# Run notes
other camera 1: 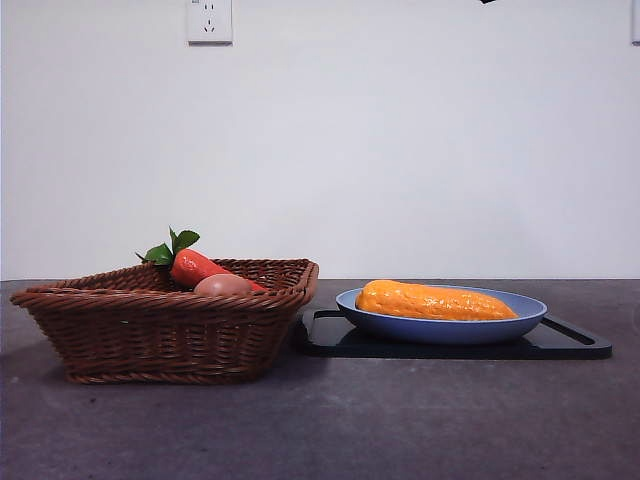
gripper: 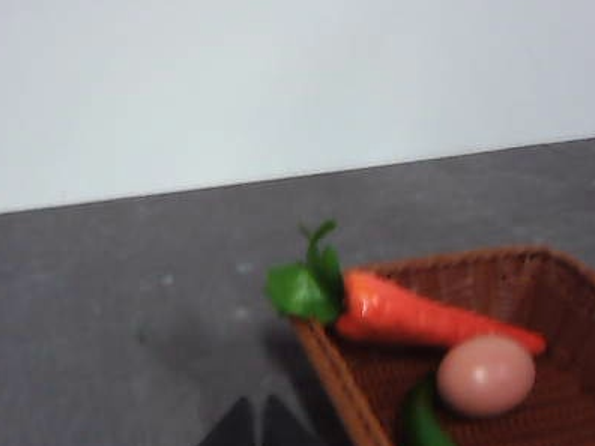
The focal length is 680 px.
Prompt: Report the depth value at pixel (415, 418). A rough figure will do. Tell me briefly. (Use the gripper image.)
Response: About 0.36m from the camera.

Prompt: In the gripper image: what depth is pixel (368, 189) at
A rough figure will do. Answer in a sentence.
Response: It's roughly 0.77m from the lens.

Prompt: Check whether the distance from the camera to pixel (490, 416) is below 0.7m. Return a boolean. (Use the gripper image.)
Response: True

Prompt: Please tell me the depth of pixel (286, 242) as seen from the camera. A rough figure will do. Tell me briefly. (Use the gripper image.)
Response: Depth: 0.65m.

